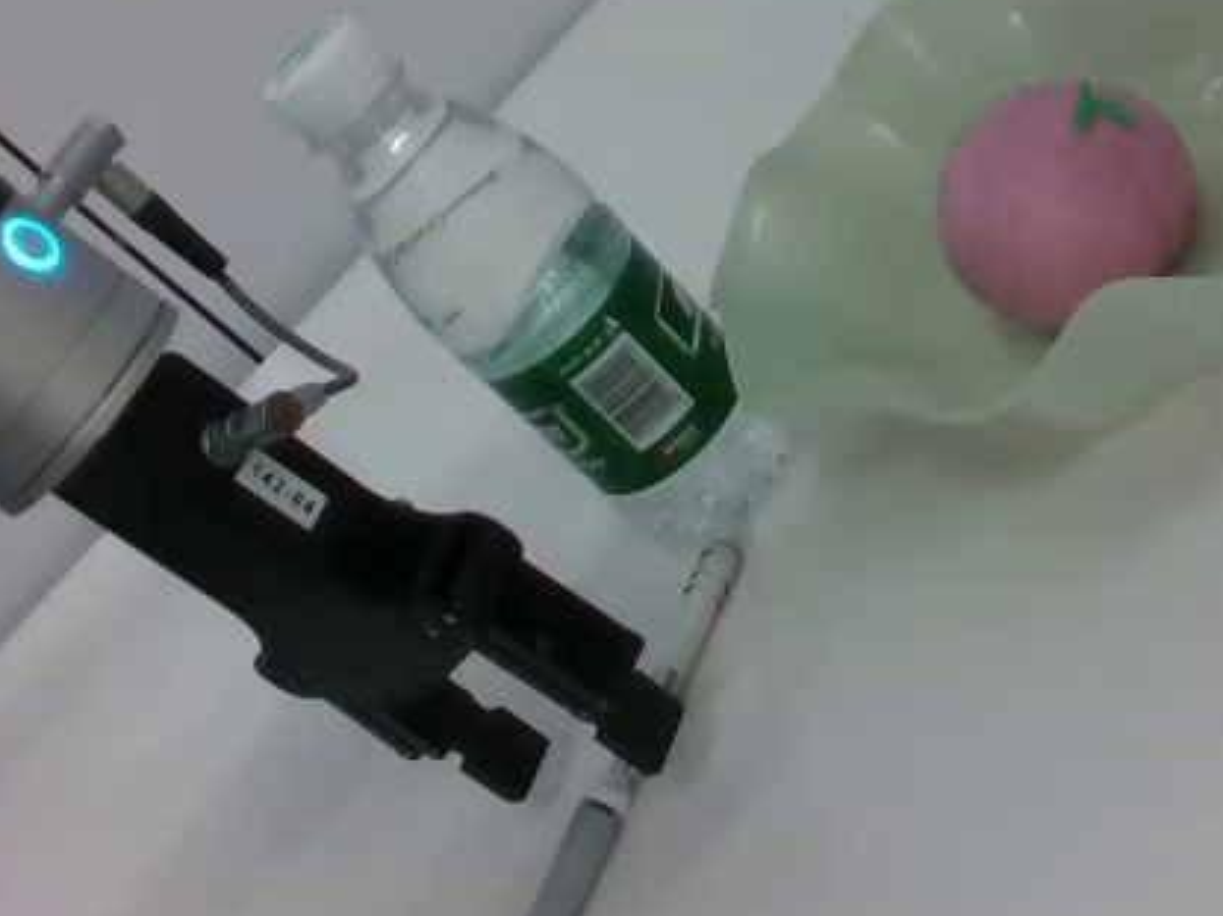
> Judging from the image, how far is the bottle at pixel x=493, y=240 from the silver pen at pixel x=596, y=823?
15.1 cm.
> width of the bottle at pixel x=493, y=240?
5.7 cm.
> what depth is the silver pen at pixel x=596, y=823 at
44.9 cm.
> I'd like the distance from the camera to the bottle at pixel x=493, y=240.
46.6 cm.
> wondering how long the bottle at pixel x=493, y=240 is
17.9 cm.
